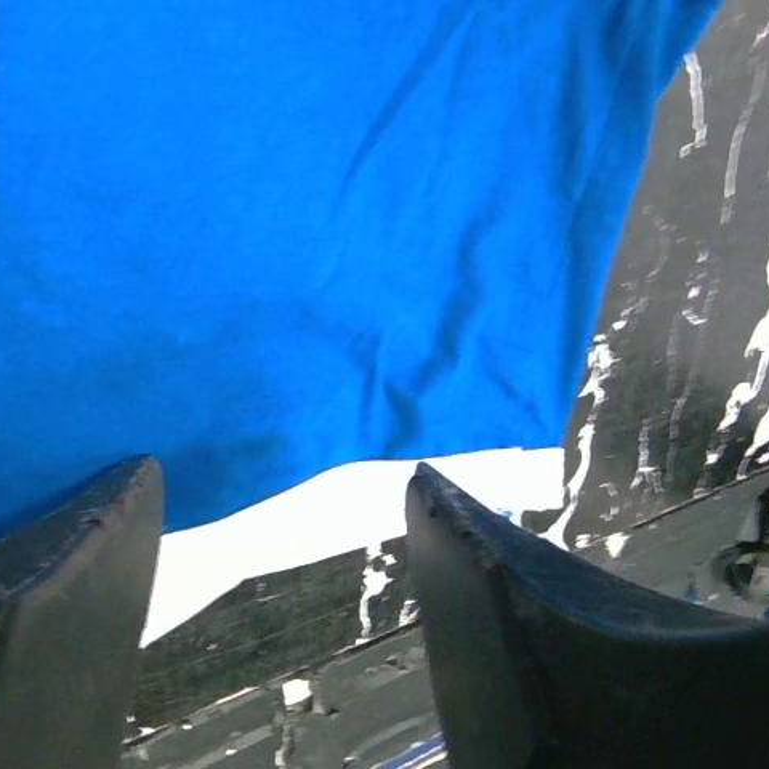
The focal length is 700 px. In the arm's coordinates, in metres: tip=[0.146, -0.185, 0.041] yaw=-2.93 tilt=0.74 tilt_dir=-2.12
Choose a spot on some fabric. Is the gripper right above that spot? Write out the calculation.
Fabric: pixel (271, 207)
Where the gripper would land: (235, 439)
Offset right in the image: about 0.011 m
Offset up in the image: about 0.054 m
Image right, in the arm's axes = (cos(yaw), sin(yaw)) = (cos(-2.93), sin(-2.93)) = (-0.978, -0.210)
Image up, in the arm's axes = (-sin(yaw), cos(yaw)) = (0.210, -0.978)
Move = offset right * image right + offset up * image up = 0.011 * (-0.978, -0.210) + 0.054 * (0.210, -0.978) = (0.001, -0.055) m
New position = tip + move = (0.146, -0.185) + (0.001, -0.055) = (0.147, -0.240) m
Distance to move = sqrt(0.001^2 + (-0.055)^2) = 0.055 m
Lined up (within 0.02 m)? 0.055 >= 0.02, so no
